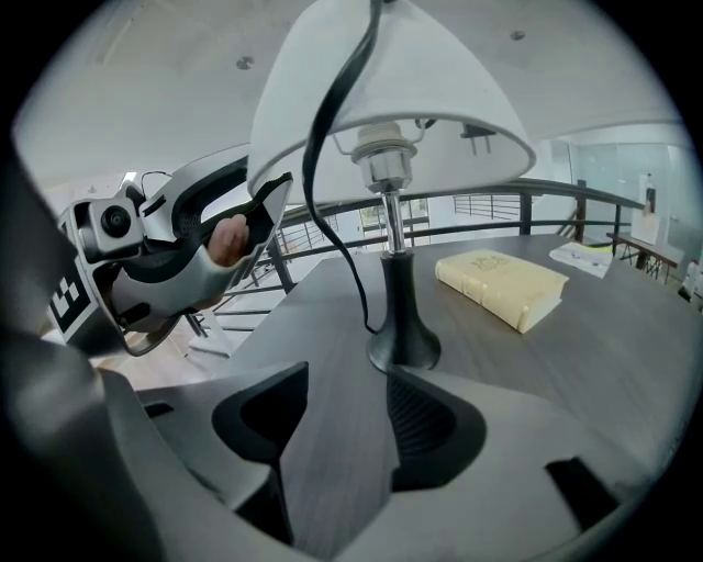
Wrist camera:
Input: In three-dimensional space, how far apart are pixel <324, 355> and pixel <368, 381>? Roughly is fine.
Output: 3 inches
Input: In three-dimensional space, how far apart are pixel <332, 375> and pixel <320, 390>? Roughly is fine.
Output: 1 inch
Input: In three-dimensional space, how far apart are pixel <240, 370> and pixel <366, 409>? Roughly is fine.
Output: 9 inches
